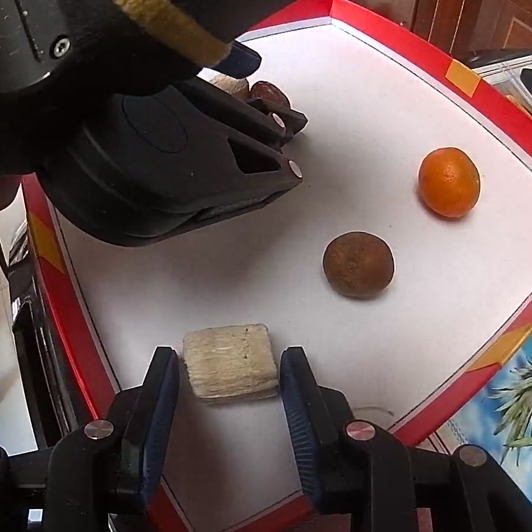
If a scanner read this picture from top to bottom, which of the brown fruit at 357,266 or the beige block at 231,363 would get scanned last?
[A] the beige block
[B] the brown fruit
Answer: A
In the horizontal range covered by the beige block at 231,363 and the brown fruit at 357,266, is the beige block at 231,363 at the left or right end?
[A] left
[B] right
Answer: A
